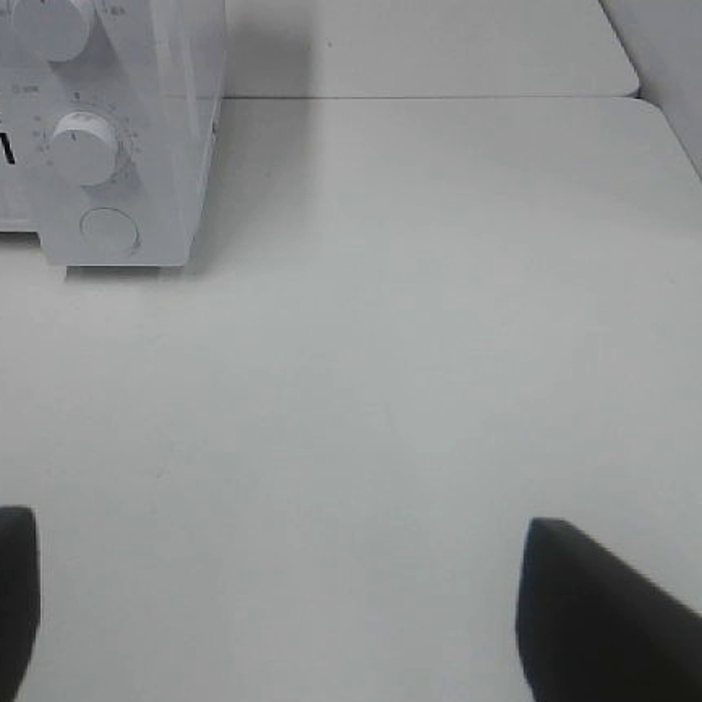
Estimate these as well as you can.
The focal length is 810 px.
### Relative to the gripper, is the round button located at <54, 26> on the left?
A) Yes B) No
A)

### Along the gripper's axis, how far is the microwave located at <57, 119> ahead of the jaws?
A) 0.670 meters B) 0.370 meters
B)

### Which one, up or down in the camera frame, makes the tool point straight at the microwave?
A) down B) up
B)

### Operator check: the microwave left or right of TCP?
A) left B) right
A)

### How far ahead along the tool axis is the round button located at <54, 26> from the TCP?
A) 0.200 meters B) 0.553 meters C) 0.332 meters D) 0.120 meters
C)

